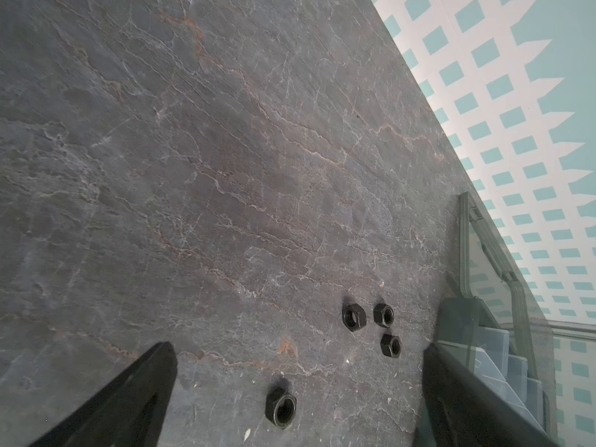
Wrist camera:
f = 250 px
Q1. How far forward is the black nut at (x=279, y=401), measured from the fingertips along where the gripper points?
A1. 4.7 cm

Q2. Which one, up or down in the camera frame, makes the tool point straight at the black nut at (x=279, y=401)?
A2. down

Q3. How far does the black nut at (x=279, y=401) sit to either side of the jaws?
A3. 1.0 cm to the left

